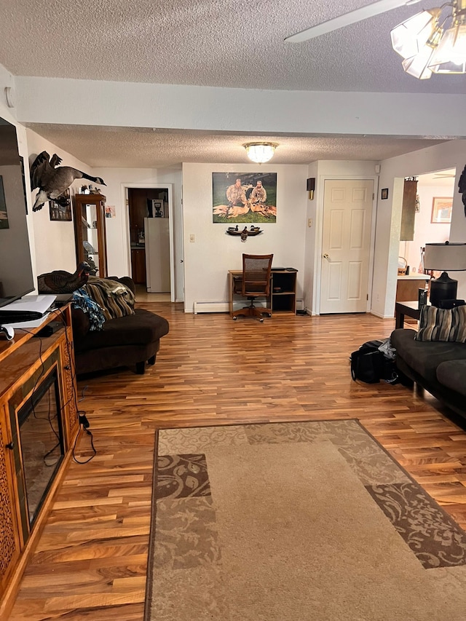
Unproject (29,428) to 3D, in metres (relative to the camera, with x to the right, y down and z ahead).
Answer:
(-0.89, 0.51, 1.86)

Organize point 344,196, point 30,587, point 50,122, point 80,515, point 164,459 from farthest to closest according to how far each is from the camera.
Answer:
point 344,196 → point 50,122 → point 164,459 → point 80,515 → point 30,587

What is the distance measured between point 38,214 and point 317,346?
10.5 ft

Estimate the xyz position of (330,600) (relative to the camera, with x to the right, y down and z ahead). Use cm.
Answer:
(35, 105, 155)

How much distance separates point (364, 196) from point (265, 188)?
1.51 m

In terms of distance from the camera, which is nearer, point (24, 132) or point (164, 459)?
point (164, 459)

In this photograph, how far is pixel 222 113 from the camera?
10.7 ft

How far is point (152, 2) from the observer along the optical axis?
6.49 feet

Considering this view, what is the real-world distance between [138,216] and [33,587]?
8.85 meters

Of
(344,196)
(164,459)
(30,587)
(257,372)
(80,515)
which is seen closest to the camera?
(30,587)

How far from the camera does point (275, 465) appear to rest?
243cm

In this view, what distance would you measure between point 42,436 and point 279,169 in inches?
221

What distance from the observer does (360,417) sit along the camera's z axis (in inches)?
120

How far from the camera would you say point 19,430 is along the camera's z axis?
5.39 ft

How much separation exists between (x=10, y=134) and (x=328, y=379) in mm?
2967

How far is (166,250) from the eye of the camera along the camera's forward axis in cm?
845

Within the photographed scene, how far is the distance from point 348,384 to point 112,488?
7.19 ft

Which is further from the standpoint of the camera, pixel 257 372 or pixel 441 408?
pixel 257 372

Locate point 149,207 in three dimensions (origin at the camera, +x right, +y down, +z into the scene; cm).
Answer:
(-184, -229, 943)

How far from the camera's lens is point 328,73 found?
9.52ft

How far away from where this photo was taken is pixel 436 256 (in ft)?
12.5

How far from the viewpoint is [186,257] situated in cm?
671

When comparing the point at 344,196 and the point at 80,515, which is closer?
the point at 80,515
